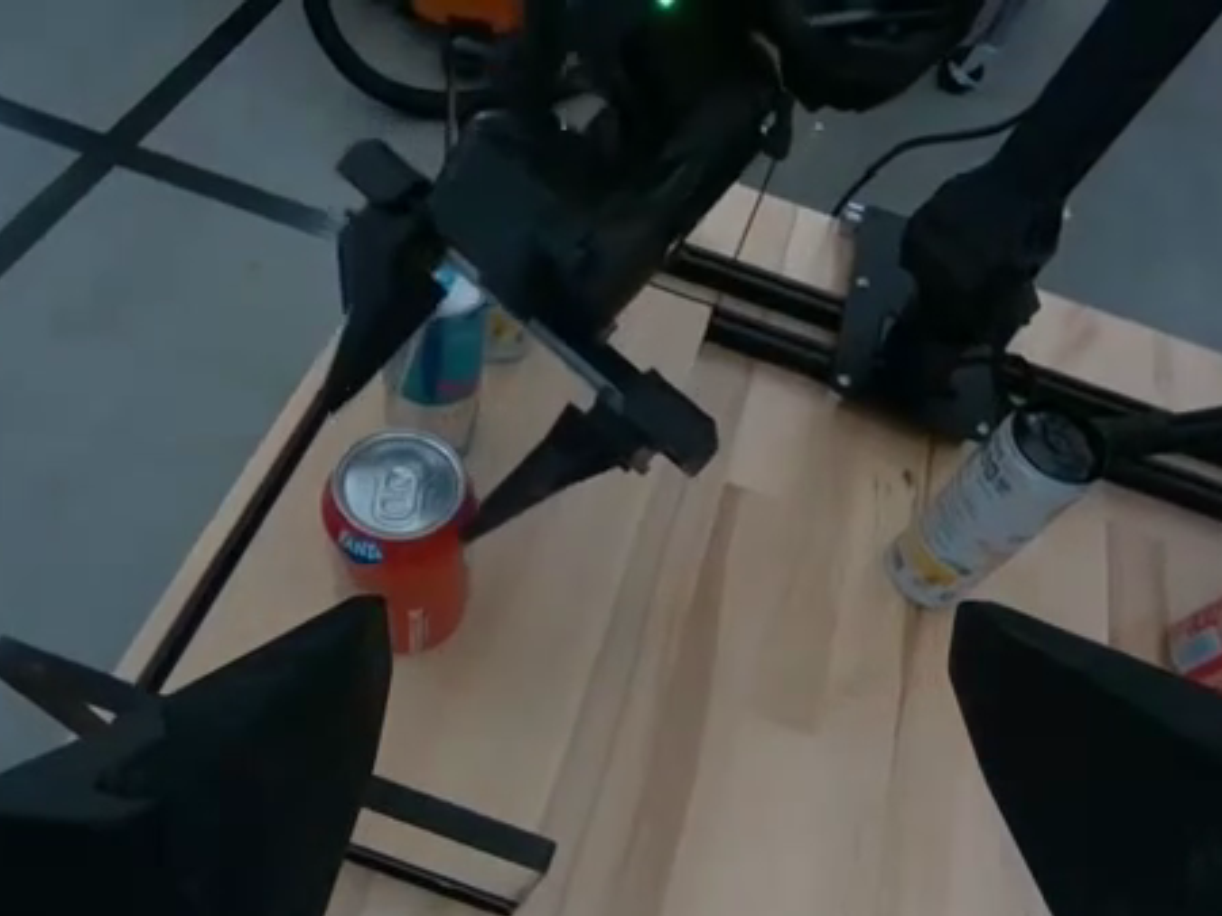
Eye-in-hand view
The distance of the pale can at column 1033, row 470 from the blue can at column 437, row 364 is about 31 centimetres.
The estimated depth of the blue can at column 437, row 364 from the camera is 44 centimetres.
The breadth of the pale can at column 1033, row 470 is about 5 centimetres.
